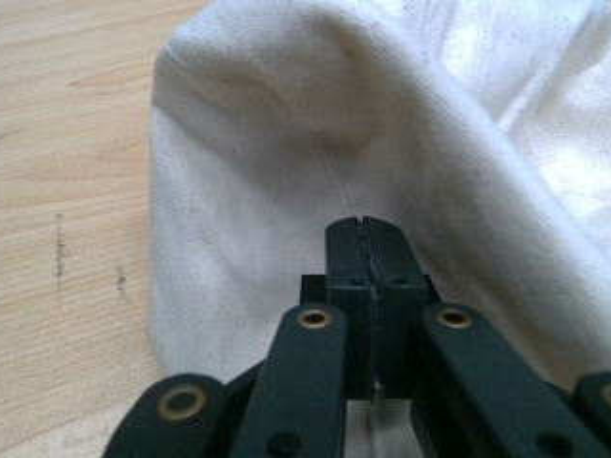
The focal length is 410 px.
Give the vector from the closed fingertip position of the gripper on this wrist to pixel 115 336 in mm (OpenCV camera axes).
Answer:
(-76, 29, 25)

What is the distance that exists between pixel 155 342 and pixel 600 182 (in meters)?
0.174

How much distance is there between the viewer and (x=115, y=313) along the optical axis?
0.142 meters

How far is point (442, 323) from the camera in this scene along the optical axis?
0.070 meters

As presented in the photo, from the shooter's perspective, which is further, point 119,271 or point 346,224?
point 119,271

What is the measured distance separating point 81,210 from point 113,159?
1.10 inches

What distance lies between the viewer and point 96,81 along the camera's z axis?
0.207 metres

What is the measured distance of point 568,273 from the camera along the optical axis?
77 mm

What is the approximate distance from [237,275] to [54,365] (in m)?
0.069

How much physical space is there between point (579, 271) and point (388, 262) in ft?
0.117

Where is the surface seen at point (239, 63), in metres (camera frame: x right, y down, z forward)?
(-0.015, -0.038, 0.096)

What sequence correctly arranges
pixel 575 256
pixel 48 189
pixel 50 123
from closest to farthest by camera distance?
pixel 575 256 → pixel 48 189 → pixel 50 123

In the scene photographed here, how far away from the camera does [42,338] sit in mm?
137

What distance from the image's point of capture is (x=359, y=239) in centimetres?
9.8

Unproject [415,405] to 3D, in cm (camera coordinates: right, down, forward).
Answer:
(2.1, 3.3, 7.8)

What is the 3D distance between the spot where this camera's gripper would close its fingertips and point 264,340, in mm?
34

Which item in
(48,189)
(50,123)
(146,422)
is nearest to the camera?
(146,422)

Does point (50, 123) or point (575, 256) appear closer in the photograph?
point (575, 256)

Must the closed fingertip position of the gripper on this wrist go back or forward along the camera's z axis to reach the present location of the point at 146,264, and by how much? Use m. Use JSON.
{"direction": "forward", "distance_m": 0.040}

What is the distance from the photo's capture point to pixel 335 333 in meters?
0.069

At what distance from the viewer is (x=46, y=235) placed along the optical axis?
0.159 m

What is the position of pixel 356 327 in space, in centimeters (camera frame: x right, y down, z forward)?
(1.0, 1.9, 8.1)

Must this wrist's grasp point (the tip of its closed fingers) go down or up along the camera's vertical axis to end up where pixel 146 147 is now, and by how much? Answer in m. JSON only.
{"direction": "up", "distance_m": 0.042}

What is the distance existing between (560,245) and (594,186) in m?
0.108

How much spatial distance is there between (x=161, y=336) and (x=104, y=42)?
0.183 meters

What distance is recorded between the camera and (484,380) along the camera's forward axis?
56 mm

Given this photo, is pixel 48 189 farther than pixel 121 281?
Yes
